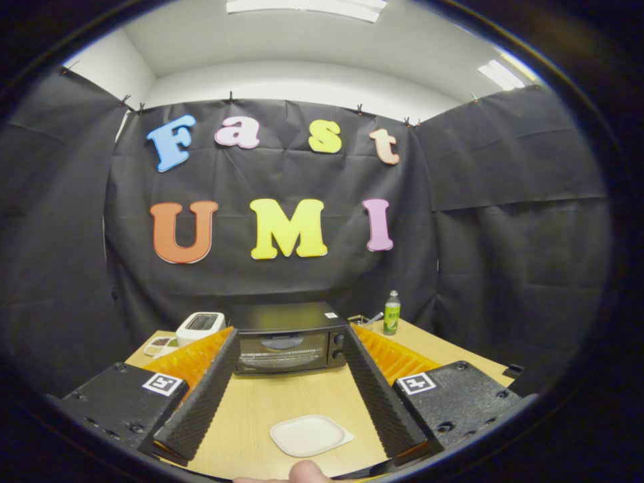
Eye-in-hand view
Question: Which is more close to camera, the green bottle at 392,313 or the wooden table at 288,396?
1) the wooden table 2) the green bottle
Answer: 1) the wooden table

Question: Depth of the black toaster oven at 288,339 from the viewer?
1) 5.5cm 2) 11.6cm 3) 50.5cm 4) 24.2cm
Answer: 3) 50.5cm

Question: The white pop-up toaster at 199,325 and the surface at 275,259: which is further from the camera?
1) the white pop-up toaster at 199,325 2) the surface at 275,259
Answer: 2) the surface at 275,259

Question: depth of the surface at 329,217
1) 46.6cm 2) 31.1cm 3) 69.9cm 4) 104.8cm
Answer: 4) 104.8cm

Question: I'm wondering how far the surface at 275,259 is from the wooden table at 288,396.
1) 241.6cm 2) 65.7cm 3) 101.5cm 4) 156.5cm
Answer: 2) 65.7cm

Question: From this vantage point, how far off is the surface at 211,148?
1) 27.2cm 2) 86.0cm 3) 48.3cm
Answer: 2) 86.0cm

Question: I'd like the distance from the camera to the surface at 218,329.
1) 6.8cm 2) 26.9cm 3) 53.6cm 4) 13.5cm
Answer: 3) 53.6cm

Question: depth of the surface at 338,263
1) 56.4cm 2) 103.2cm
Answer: 2) 103.2cm

